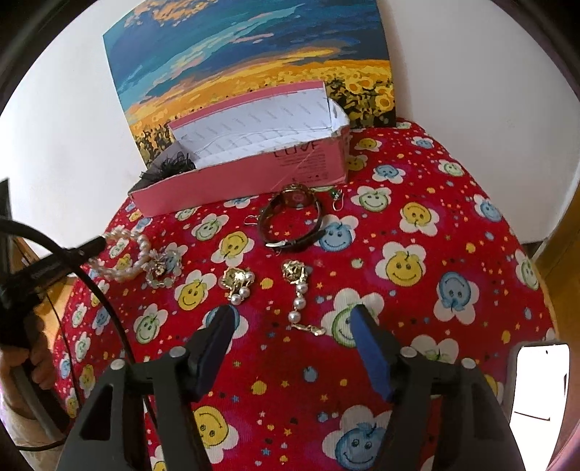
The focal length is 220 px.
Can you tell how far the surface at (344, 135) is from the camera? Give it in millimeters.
189mm

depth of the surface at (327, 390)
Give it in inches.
3.9in

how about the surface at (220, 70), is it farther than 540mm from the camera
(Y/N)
N

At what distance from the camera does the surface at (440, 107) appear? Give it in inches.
11.2in

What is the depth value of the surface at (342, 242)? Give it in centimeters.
16.5cm

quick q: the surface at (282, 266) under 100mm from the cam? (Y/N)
N

